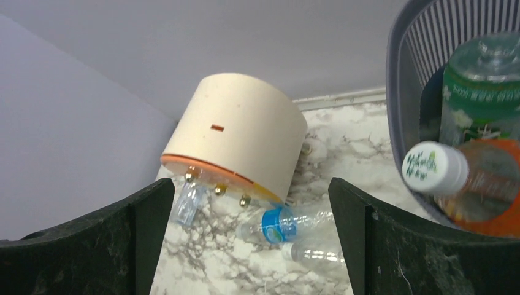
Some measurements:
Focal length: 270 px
Relative to my fingers, the white cap @ (436, 167) is on my right.
With the gripper as reference, the bottle @ (468, 174) sits to the right.
